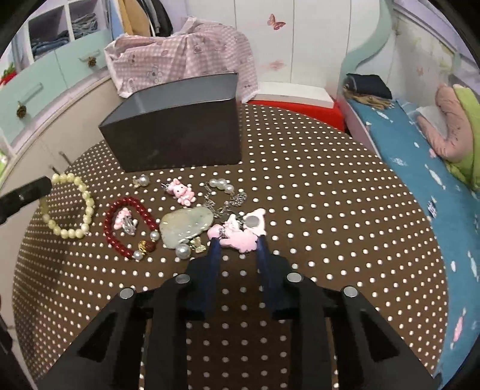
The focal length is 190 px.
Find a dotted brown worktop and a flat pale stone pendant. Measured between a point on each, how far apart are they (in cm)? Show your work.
Dotted brown worktop: pixel (330, 210), depth ~ 14.0 cm
Flat pale stone pendant: pixel (186, 225), depth ~ 13.4 cm
Difference in the image plane ~ 11.6 cm
Depth difference = 14.0 - 13.4 = 0.6 cm
Distance = sqrt(difference in the image plane**2 + depth difference**2) = sqrt(11.6**2 + 0.6**2) = 11.6 cm
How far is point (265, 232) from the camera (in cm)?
13.4
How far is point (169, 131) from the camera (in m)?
0.15
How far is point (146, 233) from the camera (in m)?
0.14
